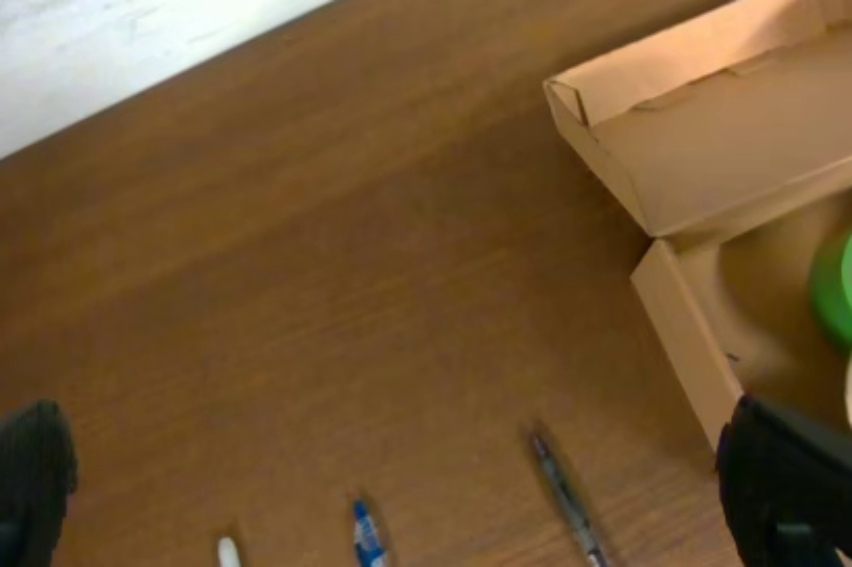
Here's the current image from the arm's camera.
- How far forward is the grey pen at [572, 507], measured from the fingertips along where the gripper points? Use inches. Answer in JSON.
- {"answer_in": 7.6}
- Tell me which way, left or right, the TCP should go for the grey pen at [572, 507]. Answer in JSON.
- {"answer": "right"}
